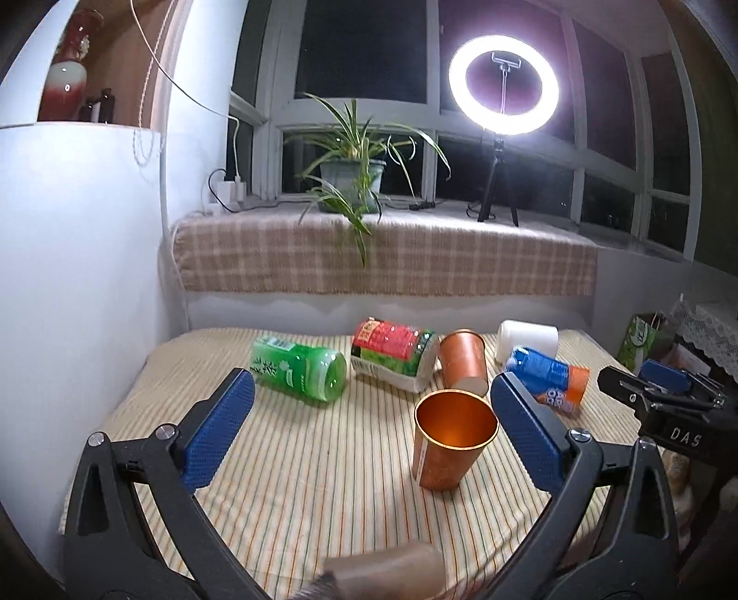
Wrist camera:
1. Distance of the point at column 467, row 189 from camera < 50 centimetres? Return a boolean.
False
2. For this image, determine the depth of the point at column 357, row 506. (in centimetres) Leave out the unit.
19.8
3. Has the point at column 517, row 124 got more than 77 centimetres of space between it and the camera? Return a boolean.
False
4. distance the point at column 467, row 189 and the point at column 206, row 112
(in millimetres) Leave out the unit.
1090
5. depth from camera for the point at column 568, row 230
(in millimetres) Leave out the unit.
1211
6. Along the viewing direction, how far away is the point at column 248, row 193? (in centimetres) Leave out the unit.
105.0
